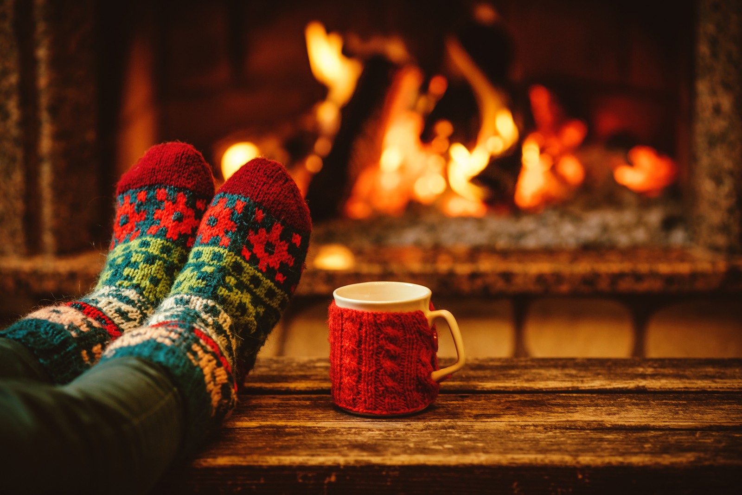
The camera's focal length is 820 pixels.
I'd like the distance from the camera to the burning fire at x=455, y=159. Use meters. It's 1.341 m away.
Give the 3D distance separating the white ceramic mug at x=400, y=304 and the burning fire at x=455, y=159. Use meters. My estimate is 0.772 m.
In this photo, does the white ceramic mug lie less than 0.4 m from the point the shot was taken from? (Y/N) N
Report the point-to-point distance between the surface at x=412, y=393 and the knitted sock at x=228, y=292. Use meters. About 0.173 m.
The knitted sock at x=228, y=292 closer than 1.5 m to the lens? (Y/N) Y
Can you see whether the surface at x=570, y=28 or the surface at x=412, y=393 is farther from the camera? My answer is the surface at x=570, y=28.
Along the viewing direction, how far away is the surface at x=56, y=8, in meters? About 1.153 m from the camera.
